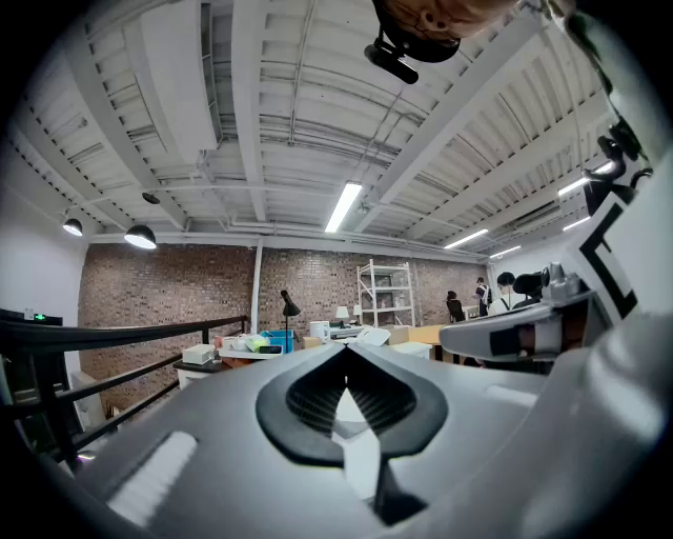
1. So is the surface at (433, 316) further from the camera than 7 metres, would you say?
No.
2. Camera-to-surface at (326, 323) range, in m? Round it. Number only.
1.5
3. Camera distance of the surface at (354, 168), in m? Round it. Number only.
2.0
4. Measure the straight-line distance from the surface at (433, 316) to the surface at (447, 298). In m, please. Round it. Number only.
1.1
